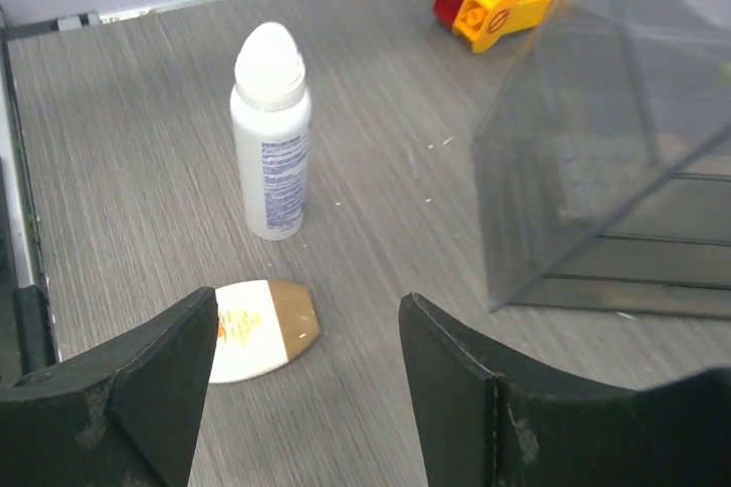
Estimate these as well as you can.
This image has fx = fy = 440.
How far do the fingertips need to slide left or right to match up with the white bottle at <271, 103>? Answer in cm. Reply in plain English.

Seen from the wrist camera, the white bottle at <271, 103> is offset from the fingertips by 1.8 cm left.

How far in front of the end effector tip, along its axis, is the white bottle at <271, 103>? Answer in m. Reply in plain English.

In the gripper's forward direction, the gap from the tips to the white bottle at <271, 103> measures 0.106 m.

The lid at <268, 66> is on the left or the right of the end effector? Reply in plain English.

The lateral correction needed for the lid at <268, 66> is to the left.

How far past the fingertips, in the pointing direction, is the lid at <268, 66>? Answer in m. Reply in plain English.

The along-axis distance from the fingertips to the lid at <268, 66> works out to 0.111 m.

